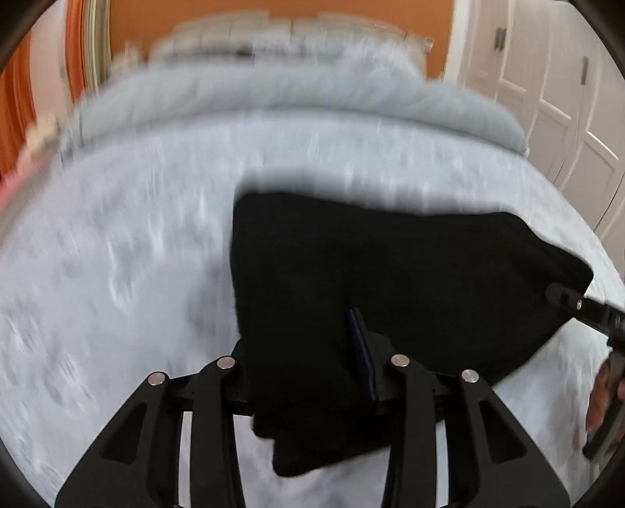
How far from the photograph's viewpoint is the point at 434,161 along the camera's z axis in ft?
1.31

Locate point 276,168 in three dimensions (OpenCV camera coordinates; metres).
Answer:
(-0.050, -0.125, 0.334)

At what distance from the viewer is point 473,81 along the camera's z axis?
1.25 meters

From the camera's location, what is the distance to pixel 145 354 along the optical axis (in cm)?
14.7

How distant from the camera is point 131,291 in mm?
183

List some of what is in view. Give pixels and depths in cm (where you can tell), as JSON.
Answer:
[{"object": "pale blue bed", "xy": [116, 254], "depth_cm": 21.0}, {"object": "black pants", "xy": [390, 273]}, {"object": "grey rolled duvet", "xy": [293, 93], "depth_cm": 53.3}]

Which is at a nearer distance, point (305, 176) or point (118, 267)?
point (118, 267)

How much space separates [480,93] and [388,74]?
1507mm

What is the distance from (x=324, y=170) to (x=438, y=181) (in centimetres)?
19.0

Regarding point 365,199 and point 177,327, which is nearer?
point 177,327

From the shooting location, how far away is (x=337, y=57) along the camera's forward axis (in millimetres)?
771

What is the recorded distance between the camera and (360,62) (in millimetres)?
761

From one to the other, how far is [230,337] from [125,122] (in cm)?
75.7

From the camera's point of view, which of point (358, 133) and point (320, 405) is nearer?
point (320, 405)

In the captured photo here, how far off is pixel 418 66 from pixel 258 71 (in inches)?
50.53

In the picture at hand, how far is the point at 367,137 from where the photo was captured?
445 mm

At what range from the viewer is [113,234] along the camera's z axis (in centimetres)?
23.0

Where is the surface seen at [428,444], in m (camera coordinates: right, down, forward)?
(0.029, 0.047, 0.040)
